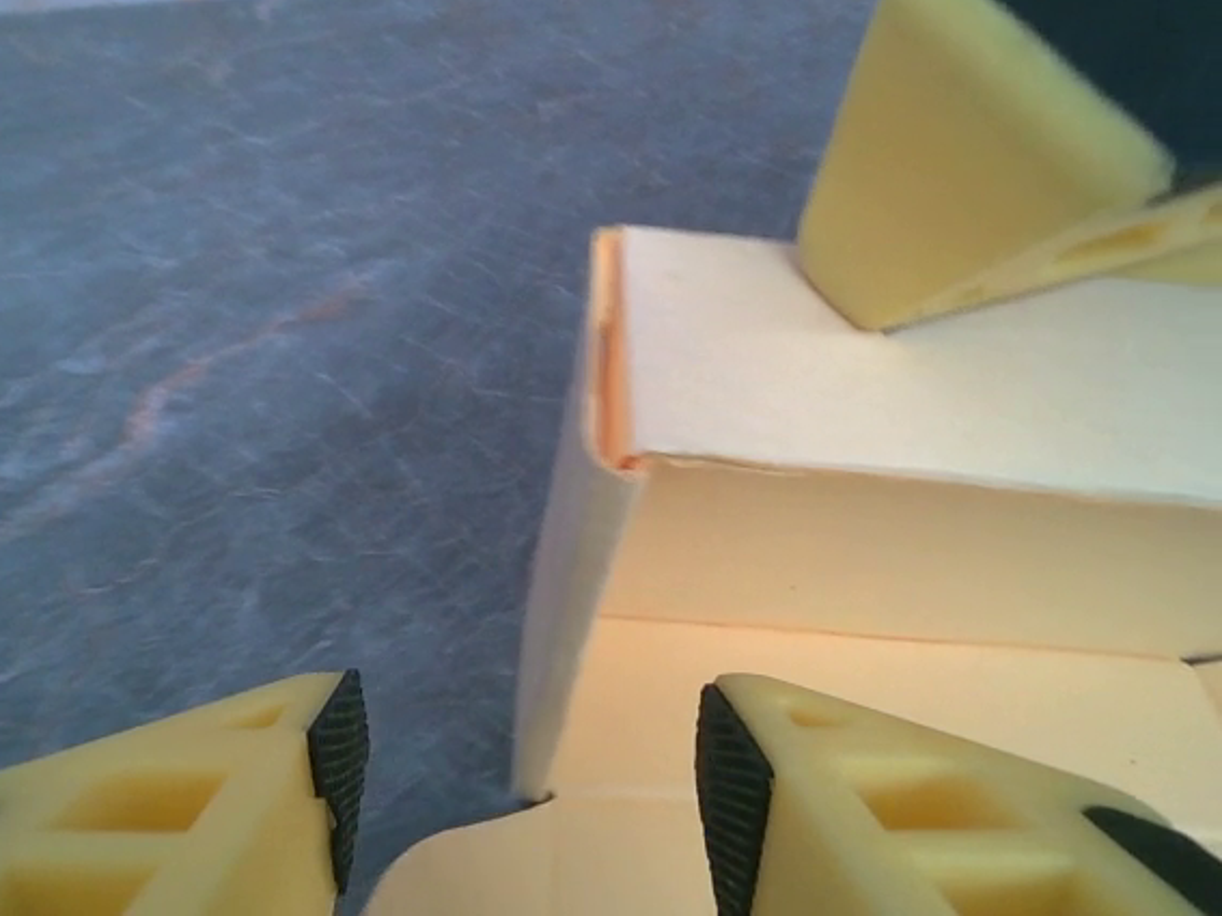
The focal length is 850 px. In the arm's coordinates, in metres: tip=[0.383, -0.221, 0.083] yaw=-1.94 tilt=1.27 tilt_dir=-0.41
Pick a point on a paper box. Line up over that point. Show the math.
Paper box: at (858, 378)
Spot straight below the gripper: (484, 913)
Gap right in the image ≈ 0.036 m
Gap up in the image ≈ 0.030 m
Image right, in the arm's axes = (cos(yaw), sin(yaw)) = (cos(-1.94), sin(-1.94)) = (-0.361, -0.933)
Image up, in the arm's axes = (-sin(yaw), cos(yaw)) = (0.933, -0.361)
Move = gap right * image right + gap up * image up = 0.036 * (-0.361, -0.933) + 0.030 * (0.933, -0.361) = (0.015, -0.044) m
New position = tip + move = (0.383, -0.221) + (0.015, -0.044) = (0.398, -0.265) m
Distance to move = sqrt(0.015^2 + (-0.044)^2) = 0.046 m
Lined up before the move (within 0.02 m)? 0.046 >= 0.02, so no
